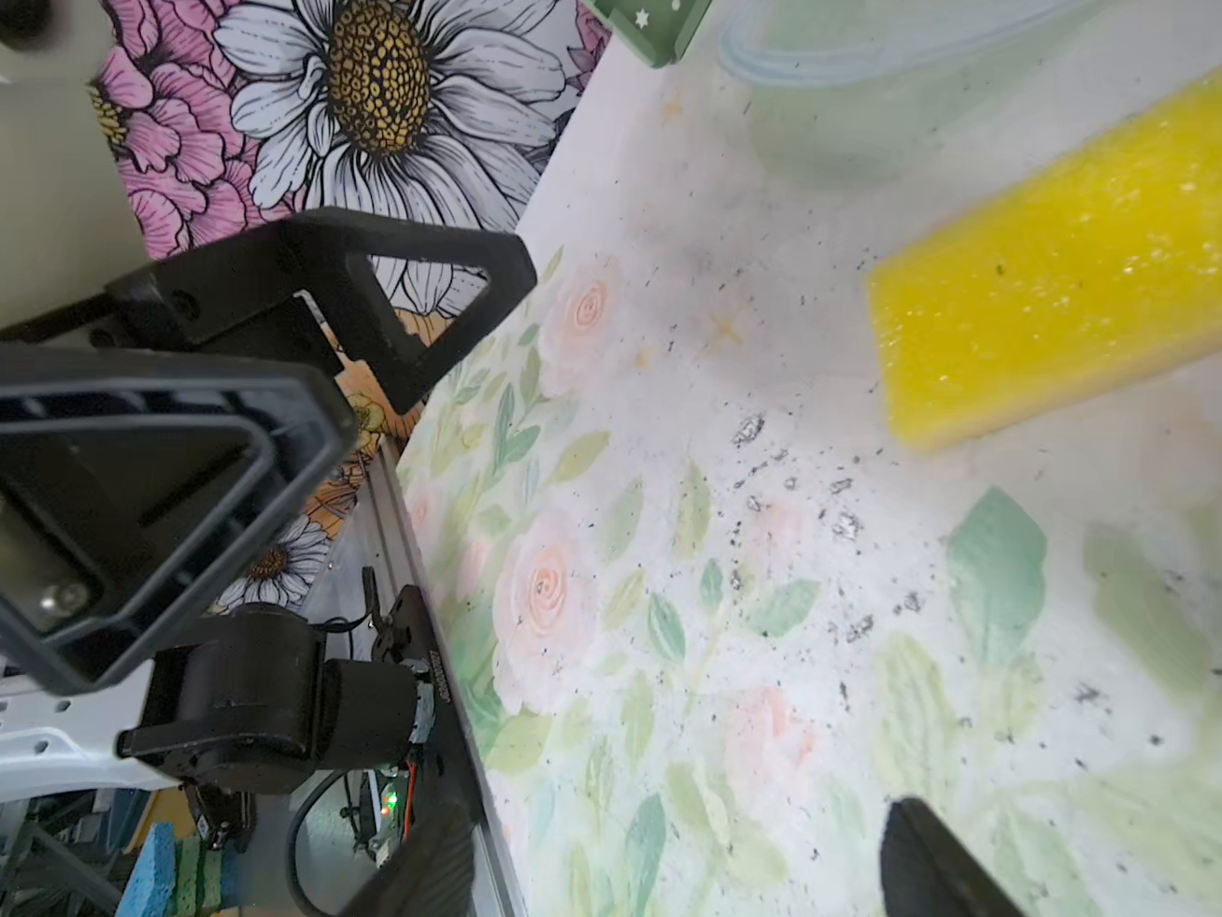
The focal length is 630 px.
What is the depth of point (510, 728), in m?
0.362
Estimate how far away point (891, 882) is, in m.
0.089
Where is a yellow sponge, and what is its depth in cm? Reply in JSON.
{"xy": [1176, 242], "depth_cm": 17.3}
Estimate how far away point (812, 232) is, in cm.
29.7
